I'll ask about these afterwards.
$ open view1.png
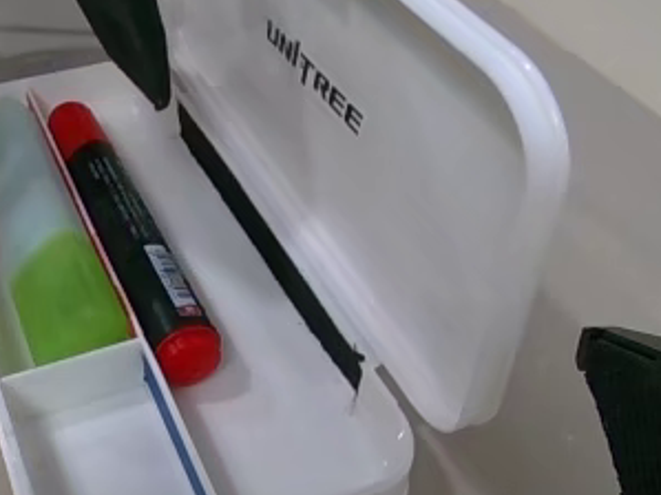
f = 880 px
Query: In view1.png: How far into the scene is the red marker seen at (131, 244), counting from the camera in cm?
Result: 23.0 centimetres.
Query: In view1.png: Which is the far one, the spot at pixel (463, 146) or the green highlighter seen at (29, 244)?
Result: The green highlighter seen at (29, 244).
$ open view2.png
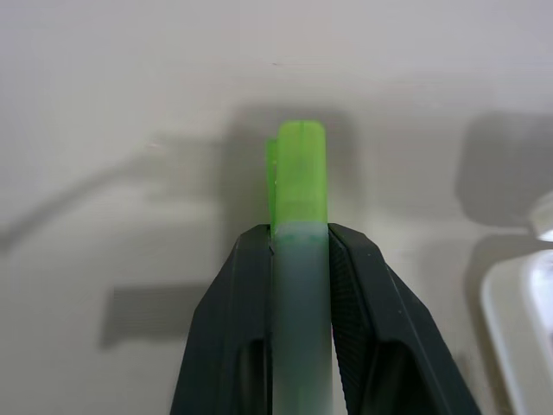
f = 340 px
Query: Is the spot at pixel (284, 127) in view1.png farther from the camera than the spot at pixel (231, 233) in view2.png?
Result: Yes.
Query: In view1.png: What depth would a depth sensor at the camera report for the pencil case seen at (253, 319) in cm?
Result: 23.6 centimetres.
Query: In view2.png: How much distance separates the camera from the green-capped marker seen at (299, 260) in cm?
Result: 8.6 centimetres.
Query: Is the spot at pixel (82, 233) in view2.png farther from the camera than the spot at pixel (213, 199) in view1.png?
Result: No.
